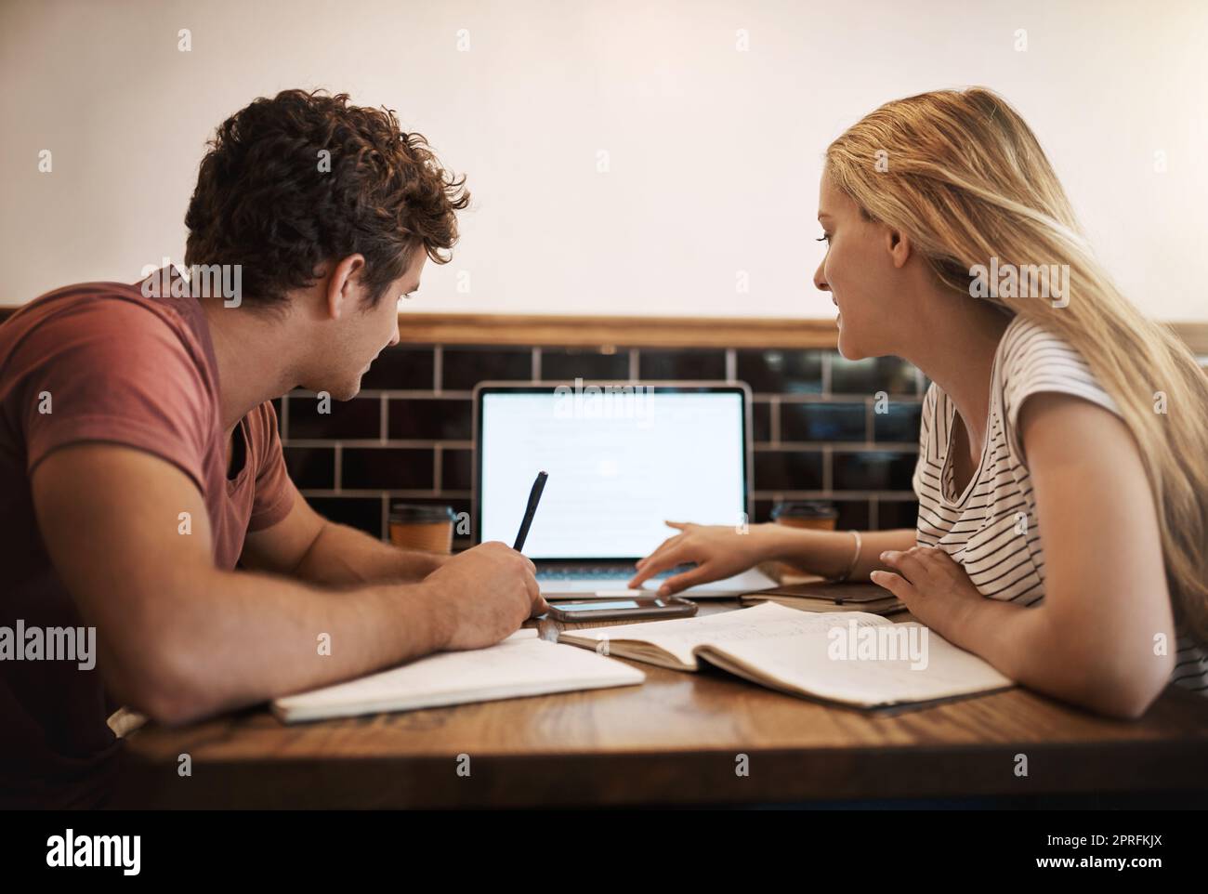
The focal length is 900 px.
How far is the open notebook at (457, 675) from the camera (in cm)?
66.4
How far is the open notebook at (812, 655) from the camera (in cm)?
75.5
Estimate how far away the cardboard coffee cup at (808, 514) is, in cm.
150.0
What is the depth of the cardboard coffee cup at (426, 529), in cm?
143.9
